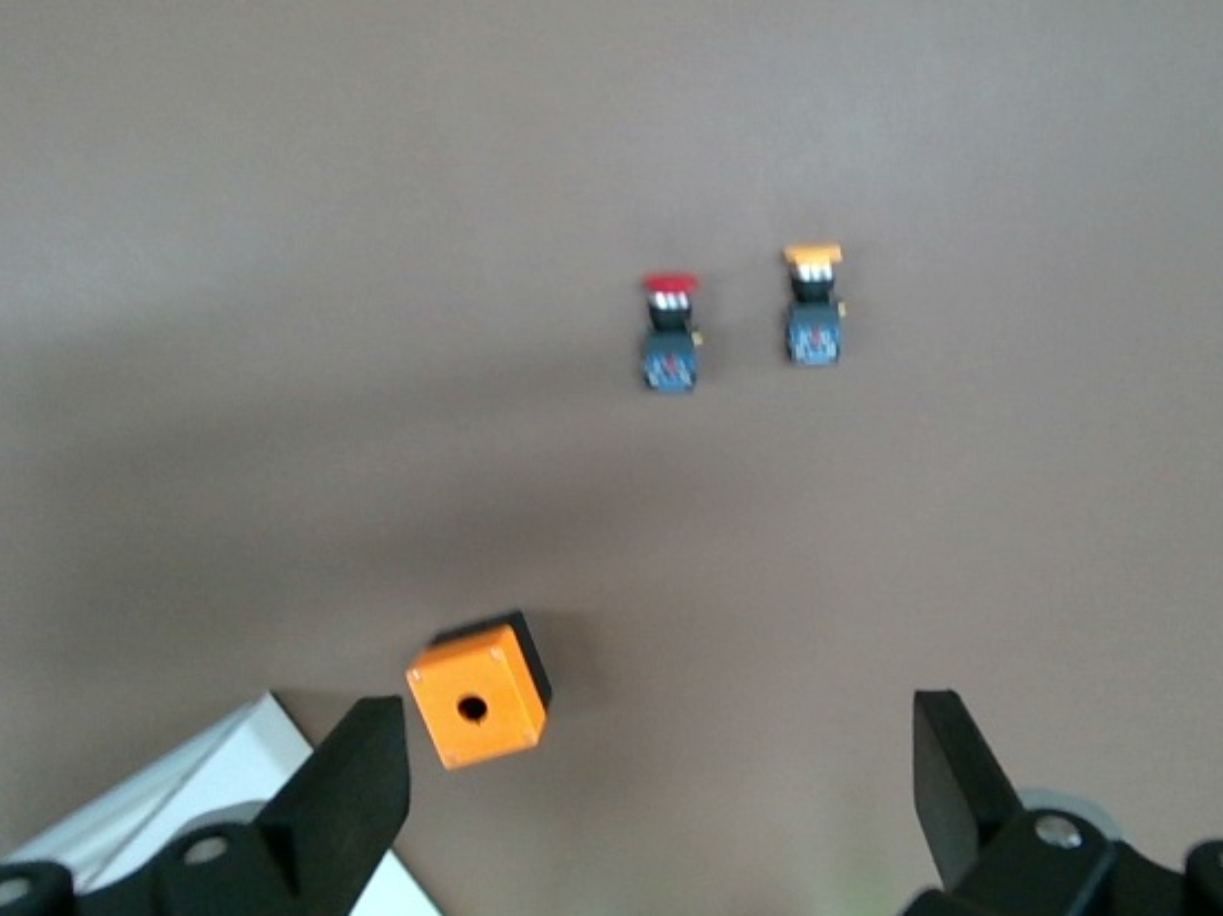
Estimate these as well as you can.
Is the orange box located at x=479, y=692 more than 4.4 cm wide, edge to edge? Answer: Yep.
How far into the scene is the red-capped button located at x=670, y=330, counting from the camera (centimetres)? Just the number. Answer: 59.9
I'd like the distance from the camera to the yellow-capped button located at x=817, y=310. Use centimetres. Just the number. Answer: 58.2
